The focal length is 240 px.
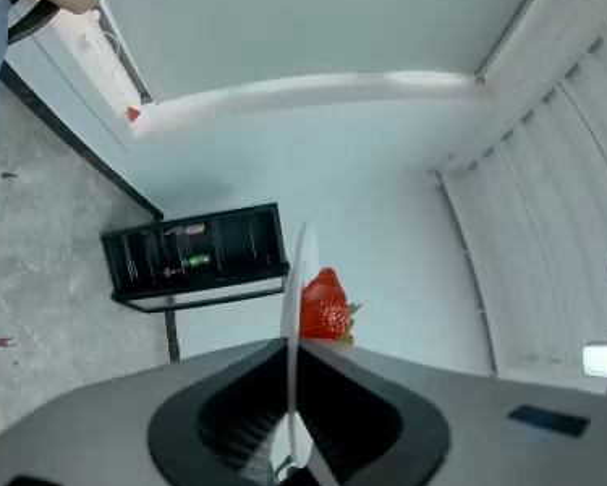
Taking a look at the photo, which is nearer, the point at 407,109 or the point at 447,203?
the point at 407,109

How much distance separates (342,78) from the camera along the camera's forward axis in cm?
114.1

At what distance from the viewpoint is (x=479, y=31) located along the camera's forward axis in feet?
2.891

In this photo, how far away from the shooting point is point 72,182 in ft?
3.063

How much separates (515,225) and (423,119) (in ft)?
3.807

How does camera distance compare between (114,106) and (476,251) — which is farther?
(476,251)

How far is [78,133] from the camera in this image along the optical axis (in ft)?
2.781

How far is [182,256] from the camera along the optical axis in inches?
53.50

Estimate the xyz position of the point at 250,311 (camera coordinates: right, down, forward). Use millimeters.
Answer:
(-411, 540, 1849)

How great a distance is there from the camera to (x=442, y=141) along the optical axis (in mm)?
1627

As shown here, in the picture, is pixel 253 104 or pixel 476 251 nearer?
pixel 253 104

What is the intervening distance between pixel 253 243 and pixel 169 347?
1.202 meters

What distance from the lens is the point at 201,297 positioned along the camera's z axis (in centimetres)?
162.1

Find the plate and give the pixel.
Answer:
[293, 294]

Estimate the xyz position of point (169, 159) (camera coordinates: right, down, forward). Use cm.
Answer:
(-79.0, -48.1, 126.1)

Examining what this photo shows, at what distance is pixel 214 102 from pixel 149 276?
104.7 centimetres

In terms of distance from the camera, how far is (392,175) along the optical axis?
2076mm

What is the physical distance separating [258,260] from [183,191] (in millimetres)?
839
